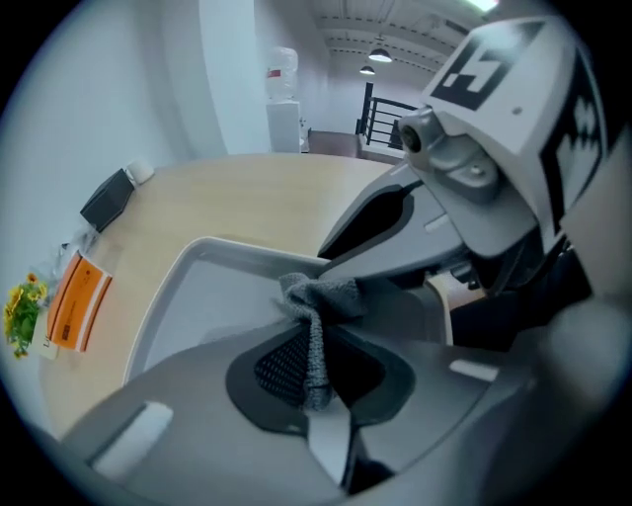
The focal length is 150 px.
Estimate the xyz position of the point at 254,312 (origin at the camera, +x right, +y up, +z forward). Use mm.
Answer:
(-54, -53, 117)

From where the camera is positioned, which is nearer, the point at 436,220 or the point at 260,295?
the point at 436,220

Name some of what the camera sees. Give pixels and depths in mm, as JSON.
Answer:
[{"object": "tray floor", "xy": [197, 306], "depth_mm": 114}, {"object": "grey cloth", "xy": [319, 306], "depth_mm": 109}]

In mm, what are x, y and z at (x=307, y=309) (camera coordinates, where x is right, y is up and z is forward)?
(-7, -43, 104)

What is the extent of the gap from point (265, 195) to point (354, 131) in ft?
14.469

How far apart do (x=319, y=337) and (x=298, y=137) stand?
1.558 meters

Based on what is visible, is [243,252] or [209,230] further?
[209,230]

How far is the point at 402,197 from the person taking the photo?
92 millimetres

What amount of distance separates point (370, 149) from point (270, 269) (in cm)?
320.8

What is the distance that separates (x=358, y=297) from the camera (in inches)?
4.31

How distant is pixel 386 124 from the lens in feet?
7.939

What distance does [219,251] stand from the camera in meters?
0.139

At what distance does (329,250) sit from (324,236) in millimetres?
56

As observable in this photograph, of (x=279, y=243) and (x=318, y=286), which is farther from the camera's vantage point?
(x=279, y=243)

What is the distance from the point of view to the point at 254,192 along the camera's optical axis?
0.793 feet

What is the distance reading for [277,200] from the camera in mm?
227

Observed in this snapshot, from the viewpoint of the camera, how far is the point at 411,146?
2.62 inches

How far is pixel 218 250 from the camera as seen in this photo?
0.456ft
